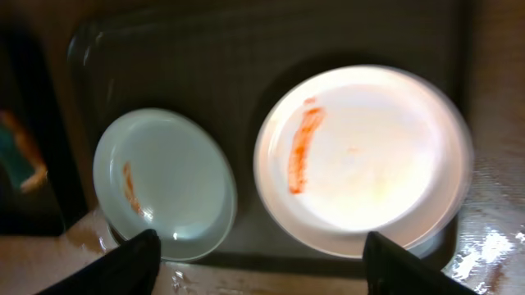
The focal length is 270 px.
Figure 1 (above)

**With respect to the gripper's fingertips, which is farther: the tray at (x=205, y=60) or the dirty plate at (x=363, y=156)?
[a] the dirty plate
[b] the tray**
b

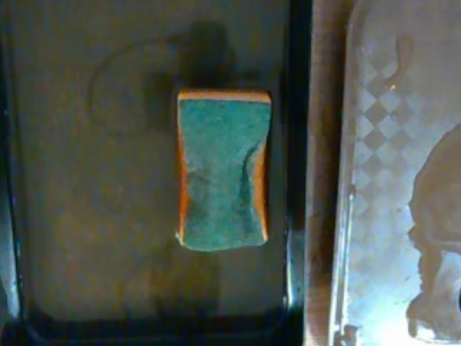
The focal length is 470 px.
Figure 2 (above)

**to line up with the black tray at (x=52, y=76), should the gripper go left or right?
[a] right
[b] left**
b

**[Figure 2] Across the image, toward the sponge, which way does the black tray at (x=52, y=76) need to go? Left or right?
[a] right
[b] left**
a

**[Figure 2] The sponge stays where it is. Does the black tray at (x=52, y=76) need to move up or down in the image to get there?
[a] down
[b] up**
a

